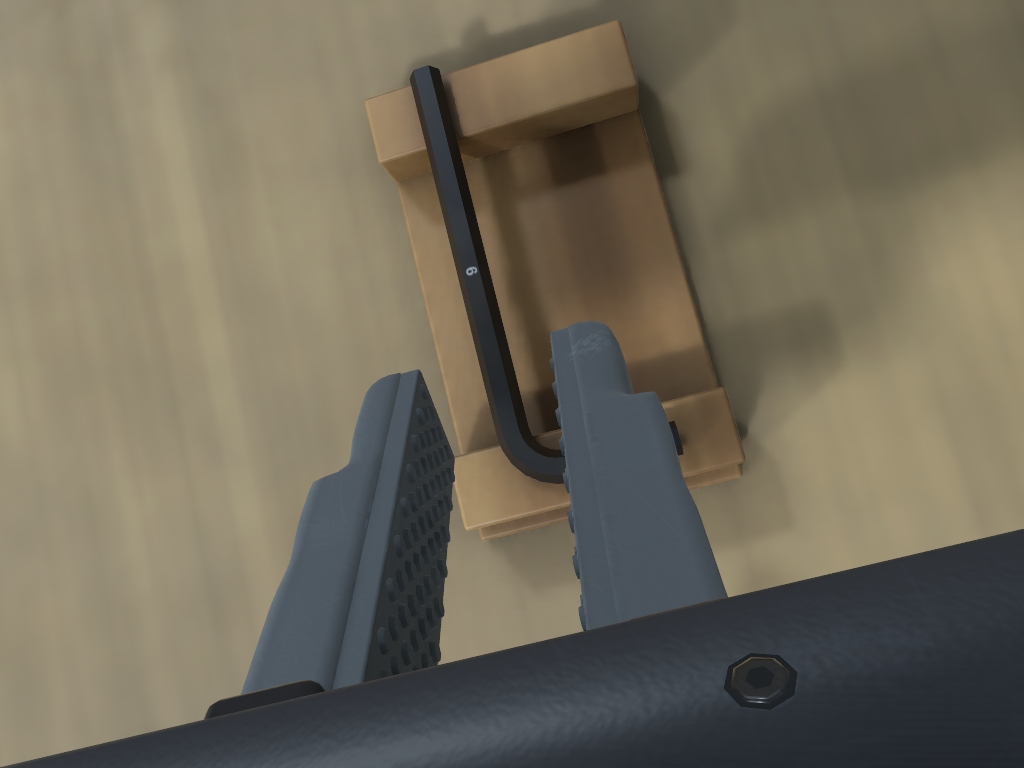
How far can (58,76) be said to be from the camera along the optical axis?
233 mm

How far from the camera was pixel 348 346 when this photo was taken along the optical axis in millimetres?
212

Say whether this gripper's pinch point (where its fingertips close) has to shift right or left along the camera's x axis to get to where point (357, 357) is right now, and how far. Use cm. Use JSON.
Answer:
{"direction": "left", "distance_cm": 3.5}

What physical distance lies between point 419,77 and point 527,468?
3.47 inches

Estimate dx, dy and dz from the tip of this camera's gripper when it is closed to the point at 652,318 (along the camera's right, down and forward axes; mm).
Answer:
(34, -17, 41)

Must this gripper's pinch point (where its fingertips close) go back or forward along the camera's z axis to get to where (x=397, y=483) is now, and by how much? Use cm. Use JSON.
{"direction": "back", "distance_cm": 3.5}

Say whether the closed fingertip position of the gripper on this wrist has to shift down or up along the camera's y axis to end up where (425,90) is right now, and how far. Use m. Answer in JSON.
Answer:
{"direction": "up", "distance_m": 0.066}

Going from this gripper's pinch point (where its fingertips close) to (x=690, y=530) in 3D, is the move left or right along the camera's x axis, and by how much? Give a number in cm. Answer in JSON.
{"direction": "right", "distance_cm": 2.1}

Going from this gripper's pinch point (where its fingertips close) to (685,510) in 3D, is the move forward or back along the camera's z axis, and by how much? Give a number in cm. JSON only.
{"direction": "back", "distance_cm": 5.9}

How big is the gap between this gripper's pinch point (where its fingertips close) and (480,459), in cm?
3.3

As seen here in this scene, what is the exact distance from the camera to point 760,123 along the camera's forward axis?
202mm

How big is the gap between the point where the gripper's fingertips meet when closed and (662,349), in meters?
0.055

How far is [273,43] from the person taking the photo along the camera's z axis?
22.4 cm

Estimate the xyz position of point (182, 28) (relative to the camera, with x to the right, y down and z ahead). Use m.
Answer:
(-0.086, -0.093, 0.229)

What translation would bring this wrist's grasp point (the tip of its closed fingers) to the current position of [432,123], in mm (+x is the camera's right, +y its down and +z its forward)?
(-15, -59, 33)

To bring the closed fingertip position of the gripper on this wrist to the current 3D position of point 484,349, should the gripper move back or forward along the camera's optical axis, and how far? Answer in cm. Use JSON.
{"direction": "forward", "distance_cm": 2.6}

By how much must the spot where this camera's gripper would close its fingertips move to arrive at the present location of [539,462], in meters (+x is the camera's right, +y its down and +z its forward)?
(0.008, 0.014, 0.022)

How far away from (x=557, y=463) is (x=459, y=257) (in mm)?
48

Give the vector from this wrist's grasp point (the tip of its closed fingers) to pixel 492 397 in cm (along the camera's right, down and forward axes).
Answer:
(-0.2, 0.0, 2.5)
